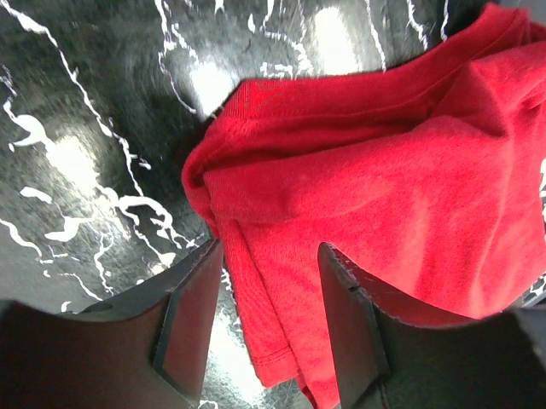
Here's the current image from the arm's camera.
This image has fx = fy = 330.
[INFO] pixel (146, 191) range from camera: 163 millimeters
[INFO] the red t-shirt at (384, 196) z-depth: 175 millimeters
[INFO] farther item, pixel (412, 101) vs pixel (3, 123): pixel (412, 101)
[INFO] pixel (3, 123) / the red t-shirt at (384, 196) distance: 174 millimeters
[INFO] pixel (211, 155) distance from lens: 159 millimeters
